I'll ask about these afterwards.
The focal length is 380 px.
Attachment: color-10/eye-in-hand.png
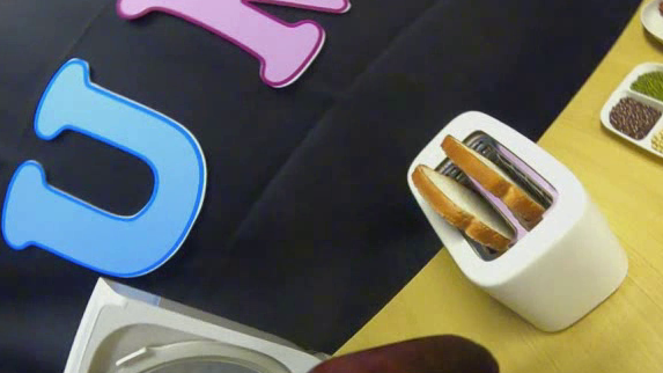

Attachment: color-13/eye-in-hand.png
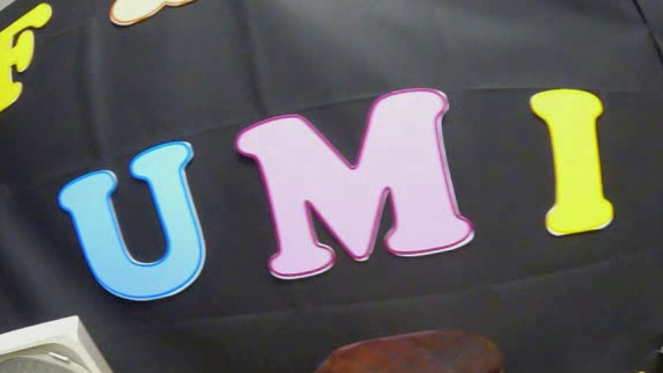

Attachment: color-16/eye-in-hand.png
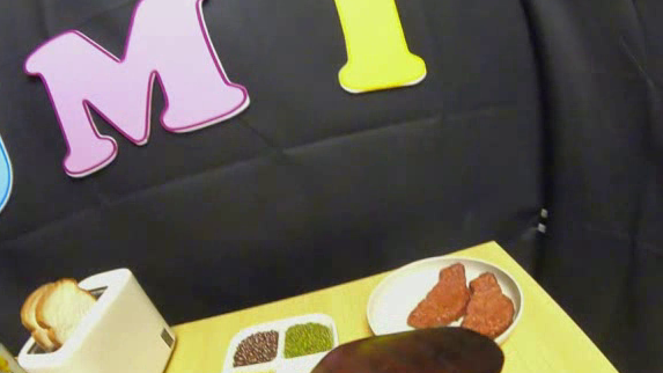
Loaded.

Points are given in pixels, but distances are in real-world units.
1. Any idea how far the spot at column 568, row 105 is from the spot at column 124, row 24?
33.5 inches
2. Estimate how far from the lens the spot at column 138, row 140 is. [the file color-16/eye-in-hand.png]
23.0 inches
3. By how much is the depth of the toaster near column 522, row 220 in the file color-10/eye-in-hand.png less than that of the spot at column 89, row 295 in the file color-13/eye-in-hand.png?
14.5 inches
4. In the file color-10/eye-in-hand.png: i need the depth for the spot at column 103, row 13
15.6 inches
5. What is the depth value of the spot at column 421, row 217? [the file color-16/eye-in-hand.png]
28.4 inches
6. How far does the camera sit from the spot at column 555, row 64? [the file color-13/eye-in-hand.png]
24.0 inches
